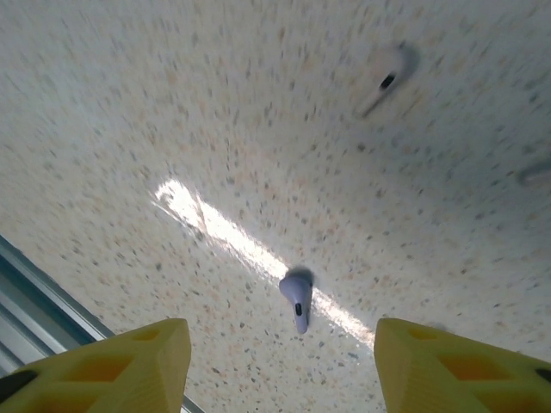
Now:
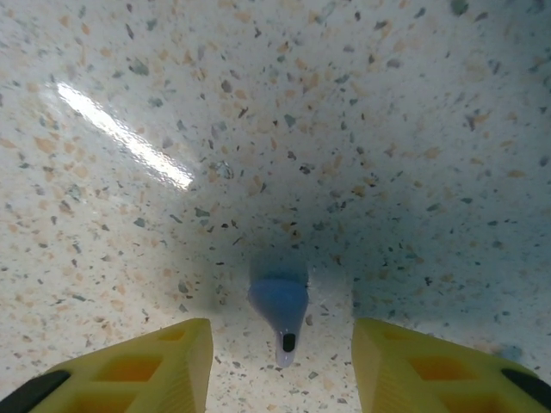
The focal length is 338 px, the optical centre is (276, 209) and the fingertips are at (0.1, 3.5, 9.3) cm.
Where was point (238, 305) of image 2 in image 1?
[276, 296]
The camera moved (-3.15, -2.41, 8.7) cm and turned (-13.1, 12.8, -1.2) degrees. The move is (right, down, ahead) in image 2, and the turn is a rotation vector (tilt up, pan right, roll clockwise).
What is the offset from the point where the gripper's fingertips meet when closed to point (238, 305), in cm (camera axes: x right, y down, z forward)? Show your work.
Same point in image 1: (276, 296)
Lens distortion: small
Corrected for the turn = (276, 296) rotated by (13.1, -12.8, 1.2) degrees = (199, 217)
Disparity in y = 217 - 305 = -88 px
Pixels from centre = 217 - 209 = 8 px
Depth = (focal length · move down - pixels from centre · move ahead) / disparity = (338 · (-2.41) - 8 · 8.7) / (-88) = (-814.58 - 69.6) / (-88) = -884.18 / (-88) = 10.0 cm
Right of the camera = (x - centre x) · depth / focal length = (238 - 276) · 10.0 / 338 = -1.1 cm
Down from the camera = (y - centre y) · depth / focal length = (305 - 209) · 10.0 / 338 = 2.8 cm
Offset = (right, down, depth) - fingertips = (-1.1, 2.8, 10.0) - (0.1, 3.5, 9.3) = (-1.2, -0.7, 0.7) cm
Between the fingers? maybe
